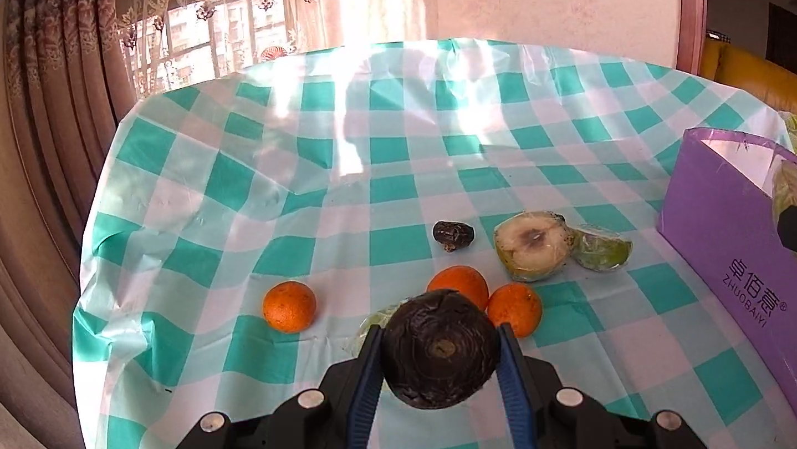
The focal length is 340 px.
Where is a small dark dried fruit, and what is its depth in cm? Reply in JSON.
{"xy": [453, 235], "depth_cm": 29.4}
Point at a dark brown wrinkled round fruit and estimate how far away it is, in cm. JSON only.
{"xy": [441, 357], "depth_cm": 10.7}
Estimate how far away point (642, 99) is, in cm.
52.0
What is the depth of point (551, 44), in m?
0.823
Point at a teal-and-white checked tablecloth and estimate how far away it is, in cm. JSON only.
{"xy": [250, 196], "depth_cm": 35.7}
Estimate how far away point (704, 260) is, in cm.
25.7
